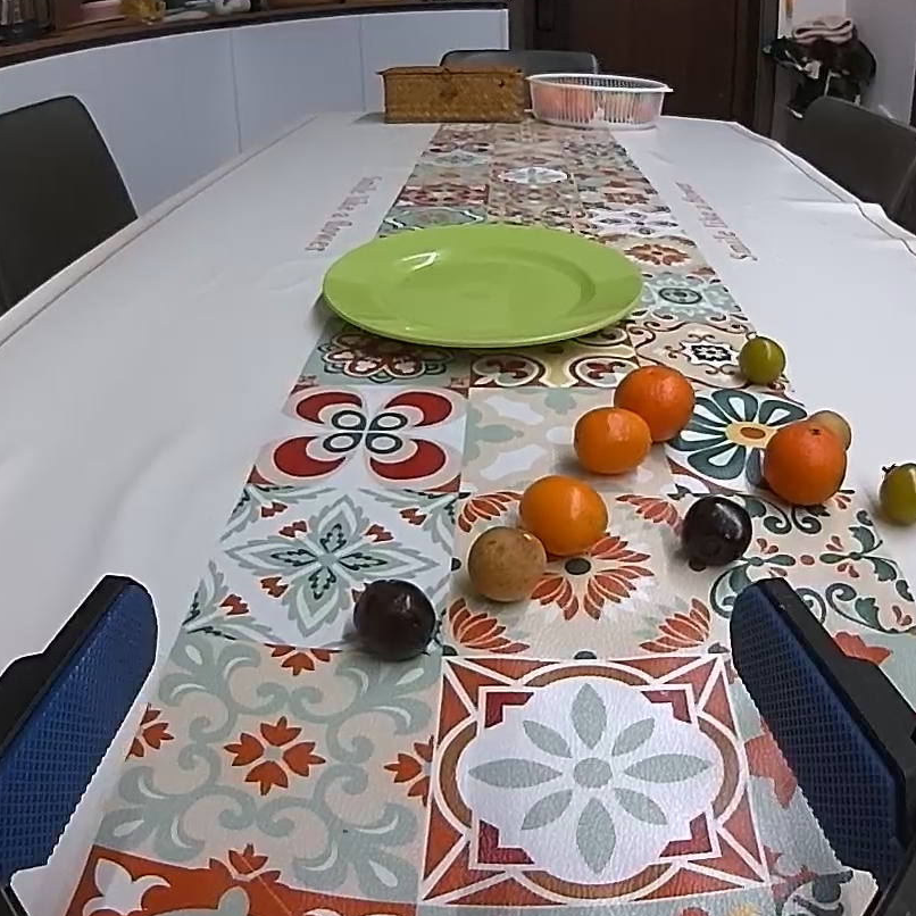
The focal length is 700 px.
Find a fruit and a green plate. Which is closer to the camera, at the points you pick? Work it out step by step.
Fruit: pixel (561, 511), depth ~ 25.9 cm
Green plate: pixel (480, 285), depth ~ 49.8 cm
Depths: 25.9 < 49.8
Answer: fruit
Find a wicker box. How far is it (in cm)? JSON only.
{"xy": [416, 96], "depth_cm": 117.9}
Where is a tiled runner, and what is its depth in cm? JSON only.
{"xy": [536, 850], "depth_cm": 16.4}
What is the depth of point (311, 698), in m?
0.213
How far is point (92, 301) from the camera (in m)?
0.526
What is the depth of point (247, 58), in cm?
204.8
